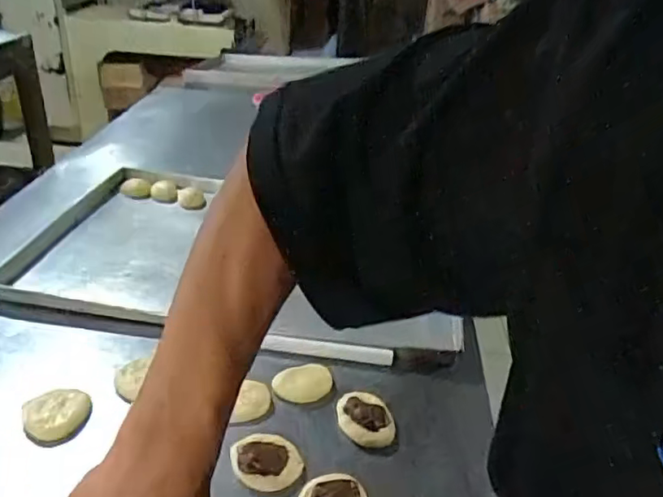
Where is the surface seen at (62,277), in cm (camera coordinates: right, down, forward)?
(-42.4, 4.6, 90.4)

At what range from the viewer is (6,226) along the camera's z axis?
1119 millimetres

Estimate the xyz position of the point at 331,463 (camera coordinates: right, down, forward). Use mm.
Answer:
(0, 244, 651)

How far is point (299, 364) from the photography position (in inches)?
31.02

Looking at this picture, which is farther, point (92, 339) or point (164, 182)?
point (164, 182)

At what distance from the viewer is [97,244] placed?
3.289 feet

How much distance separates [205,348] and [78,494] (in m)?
0.103

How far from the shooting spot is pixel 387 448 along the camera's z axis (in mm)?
670

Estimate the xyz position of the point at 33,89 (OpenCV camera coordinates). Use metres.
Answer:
(-1.334, -0.711, 2.567)

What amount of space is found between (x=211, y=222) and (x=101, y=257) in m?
0.728

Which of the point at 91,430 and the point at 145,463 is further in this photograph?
the point at 91,430

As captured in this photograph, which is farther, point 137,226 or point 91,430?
point 137,226

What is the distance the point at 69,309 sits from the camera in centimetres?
84.3

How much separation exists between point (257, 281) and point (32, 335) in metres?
0.614

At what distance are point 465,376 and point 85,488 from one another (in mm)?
548

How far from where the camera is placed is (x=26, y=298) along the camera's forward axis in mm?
845

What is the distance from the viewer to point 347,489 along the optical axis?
60.3 cm

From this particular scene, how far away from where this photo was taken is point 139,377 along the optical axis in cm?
73.4

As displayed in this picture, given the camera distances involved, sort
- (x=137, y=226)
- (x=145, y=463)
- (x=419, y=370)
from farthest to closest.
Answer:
(x=137, y=226) > (x=419, y=370) > (x=145, y=463)

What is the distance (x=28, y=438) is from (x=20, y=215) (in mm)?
615

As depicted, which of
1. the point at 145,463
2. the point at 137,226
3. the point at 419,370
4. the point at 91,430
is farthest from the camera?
the point at 137,226

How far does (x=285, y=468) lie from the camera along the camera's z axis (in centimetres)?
62.8

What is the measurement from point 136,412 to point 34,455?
413 mm
